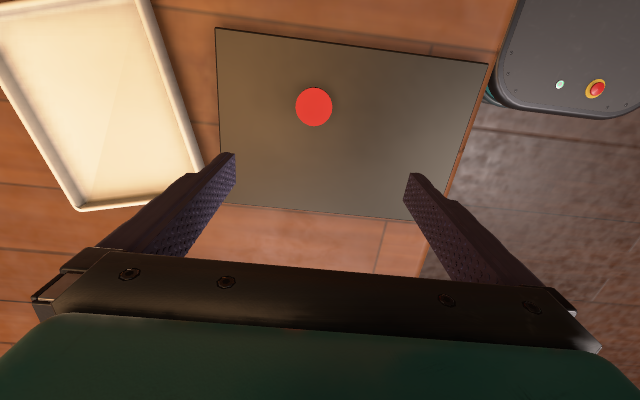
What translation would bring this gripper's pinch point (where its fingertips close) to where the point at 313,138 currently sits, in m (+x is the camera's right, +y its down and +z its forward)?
(-0.009, -0.049, 0.085)

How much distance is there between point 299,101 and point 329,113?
0.03 meters

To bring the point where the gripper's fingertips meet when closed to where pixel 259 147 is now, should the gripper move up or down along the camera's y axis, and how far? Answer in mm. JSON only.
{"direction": "up", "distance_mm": 40}

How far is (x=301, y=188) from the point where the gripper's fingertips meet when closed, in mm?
114

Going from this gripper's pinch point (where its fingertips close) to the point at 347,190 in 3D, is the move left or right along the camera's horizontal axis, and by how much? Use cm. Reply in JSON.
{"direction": "right", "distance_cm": 3.0}

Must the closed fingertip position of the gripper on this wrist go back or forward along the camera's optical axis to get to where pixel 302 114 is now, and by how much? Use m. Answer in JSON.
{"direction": "forward", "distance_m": 0.065}

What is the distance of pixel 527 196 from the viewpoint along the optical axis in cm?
116.8

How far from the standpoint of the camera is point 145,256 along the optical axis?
76 mm

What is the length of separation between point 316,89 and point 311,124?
0.03 metres

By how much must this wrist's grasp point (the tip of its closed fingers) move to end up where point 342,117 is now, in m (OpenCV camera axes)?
(0.022, -0.068, 0.076)

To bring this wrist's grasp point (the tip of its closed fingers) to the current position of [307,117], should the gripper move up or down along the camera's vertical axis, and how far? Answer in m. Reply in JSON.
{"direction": "up", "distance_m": 0.065}

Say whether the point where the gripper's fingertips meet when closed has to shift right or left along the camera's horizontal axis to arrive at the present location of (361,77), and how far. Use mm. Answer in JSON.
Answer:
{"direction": "right", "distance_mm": 39}

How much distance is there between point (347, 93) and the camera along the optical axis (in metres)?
0.27

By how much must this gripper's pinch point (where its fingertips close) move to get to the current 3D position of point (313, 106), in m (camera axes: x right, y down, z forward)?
(-0.008, -0.075, 0.061)

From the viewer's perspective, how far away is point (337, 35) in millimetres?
263

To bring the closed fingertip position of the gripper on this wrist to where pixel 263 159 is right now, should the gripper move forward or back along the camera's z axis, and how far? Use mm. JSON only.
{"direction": "forward", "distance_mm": 95}

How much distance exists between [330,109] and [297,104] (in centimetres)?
3.3

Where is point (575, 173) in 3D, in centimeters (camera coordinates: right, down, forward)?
(104.3, -10.8, 112.2)

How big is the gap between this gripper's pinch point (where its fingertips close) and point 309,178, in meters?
0.11

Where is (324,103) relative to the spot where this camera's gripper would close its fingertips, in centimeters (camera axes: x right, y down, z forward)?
(0.3, -7.7, 6.0)
